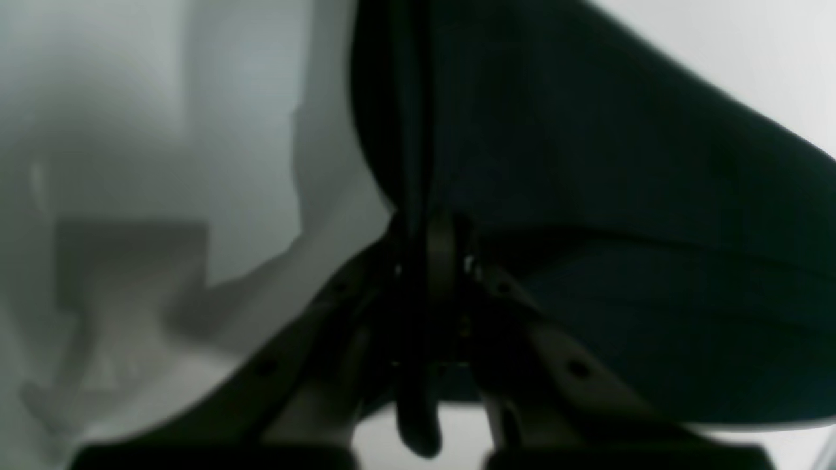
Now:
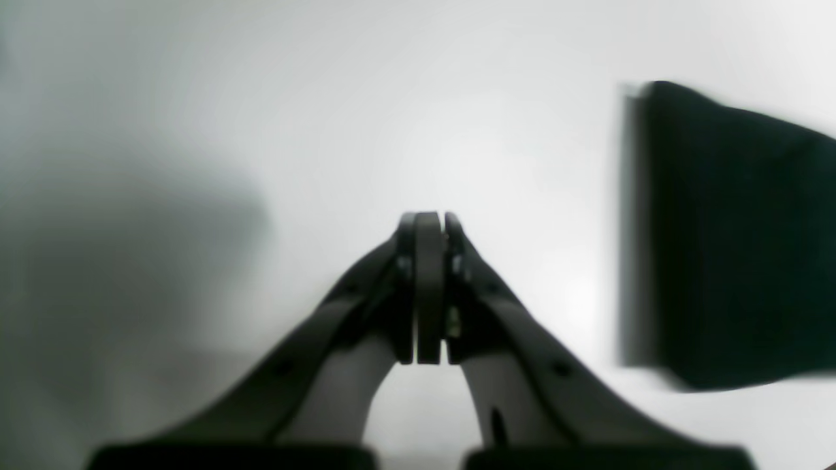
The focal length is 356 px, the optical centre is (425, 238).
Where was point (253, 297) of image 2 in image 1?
[265, 317]
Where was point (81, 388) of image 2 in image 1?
[47, 399]
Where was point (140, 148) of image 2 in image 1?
[124, 111]
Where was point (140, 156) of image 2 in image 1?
[123, 122]
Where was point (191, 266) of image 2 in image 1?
[189, 273]
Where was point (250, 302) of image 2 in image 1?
[261, 322]
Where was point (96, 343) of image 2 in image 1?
[66, 352]
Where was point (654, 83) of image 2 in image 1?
[764, 122]
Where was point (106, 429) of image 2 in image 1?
[80, 444]
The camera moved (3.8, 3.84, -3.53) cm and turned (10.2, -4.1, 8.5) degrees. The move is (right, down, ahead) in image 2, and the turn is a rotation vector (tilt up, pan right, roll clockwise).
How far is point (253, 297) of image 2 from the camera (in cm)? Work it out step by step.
Match in image 1: (265, 317)
Lens distortion: small
Without the rotation = (265, 317) rotated by (-10.2, 4.1, -8.5) degrees = (304, 406)
Disparity in y = 406 - 297 = 109 px
Pixels from centre = 406 - 238 = 168 px
Depth = (focal length × move down - pixels from centre × move ahead) / disparity = (356 × 3.84 - 168 × (-3.53)) / 109 = (1367.04 - (-593.04)) / 109 = 1960.08 / 109 = 18.0 cm
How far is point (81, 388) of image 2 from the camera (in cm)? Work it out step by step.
Match in image 1: (47, 399)
Lens distortion: too large to triangulate
Depth ≈ 17.1 cm
